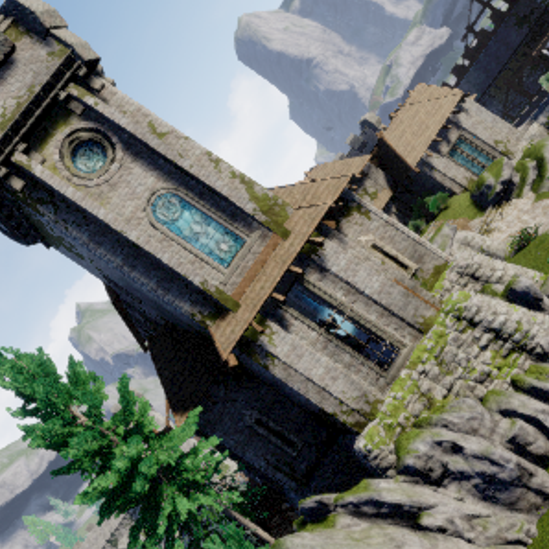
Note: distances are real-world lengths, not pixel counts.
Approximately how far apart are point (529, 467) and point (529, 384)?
3216mm

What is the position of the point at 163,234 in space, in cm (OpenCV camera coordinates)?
(-425, -139, 2207)

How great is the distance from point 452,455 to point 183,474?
344 inches

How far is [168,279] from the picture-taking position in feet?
71.7

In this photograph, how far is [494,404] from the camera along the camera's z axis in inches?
812

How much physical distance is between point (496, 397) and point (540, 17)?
56785mm

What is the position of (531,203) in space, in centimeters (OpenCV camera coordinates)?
(1501, -394, 3716)

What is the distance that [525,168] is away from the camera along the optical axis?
127 ft

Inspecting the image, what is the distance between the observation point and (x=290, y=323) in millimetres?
21870

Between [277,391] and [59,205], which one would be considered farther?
[277,391]

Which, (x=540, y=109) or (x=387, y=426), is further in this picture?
(x=540, y=109)

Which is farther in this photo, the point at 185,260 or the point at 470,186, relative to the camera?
the point at 470,186

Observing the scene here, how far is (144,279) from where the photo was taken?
21.7 meters

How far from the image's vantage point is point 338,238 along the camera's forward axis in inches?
903

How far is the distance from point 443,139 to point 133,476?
116 ft

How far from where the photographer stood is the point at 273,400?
78.7 ft

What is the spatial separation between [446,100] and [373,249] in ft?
80.3

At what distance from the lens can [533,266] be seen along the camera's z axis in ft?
100

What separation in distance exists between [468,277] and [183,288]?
40.3ft

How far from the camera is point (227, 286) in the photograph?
21.9m

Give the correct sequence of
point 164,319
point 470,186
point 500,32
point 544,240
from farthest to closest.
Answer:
point 500,32
point 470,186
point 544,240
point 164,319

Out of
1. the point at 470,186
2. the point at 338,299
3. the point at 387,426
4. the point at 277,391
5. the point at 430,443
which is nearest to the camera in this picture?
the point at 430,443

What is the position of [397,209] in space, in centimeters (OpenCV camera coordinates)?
(906, -468, 4671)
